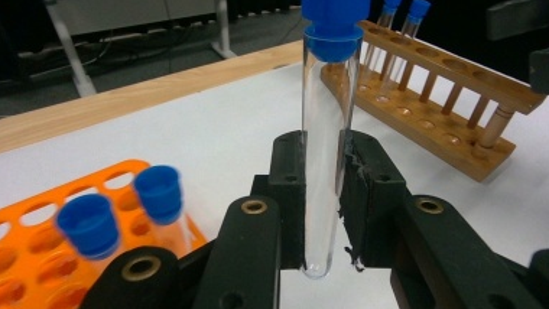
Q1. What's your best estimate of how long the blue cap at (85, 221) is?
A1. Approximately 22 mm

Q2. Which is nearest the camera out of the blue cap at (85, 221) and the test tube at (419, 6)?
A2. The blue cap

